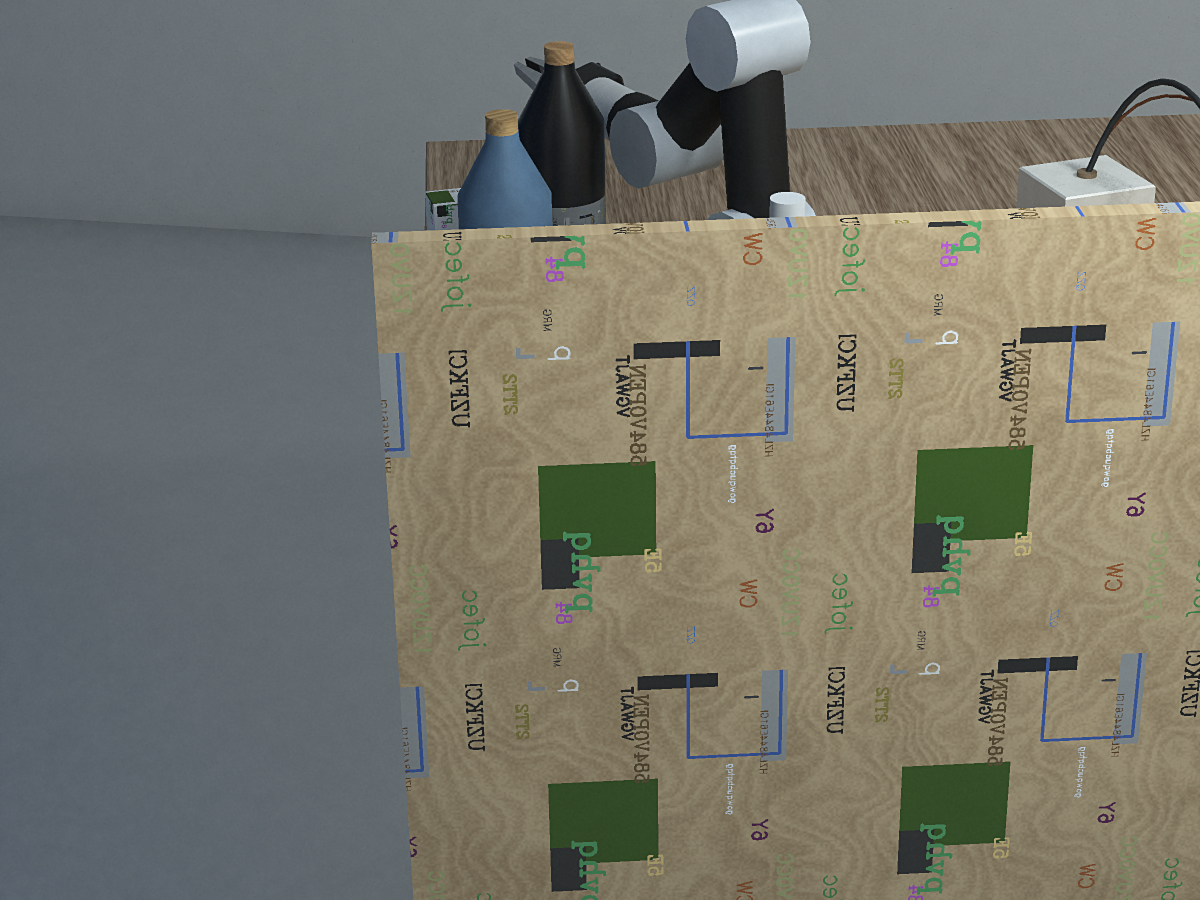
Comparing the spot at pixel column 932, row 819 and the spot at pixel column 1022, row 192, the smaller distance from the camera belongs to the spot at pixel column 932, row 819.
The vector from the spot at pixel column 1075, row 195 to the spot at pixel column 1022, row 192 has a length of 0.09 meters.
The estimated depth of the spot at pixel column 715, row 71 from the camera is 2.34 meters.
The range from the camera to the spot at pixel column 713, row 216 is 2.41 meters.
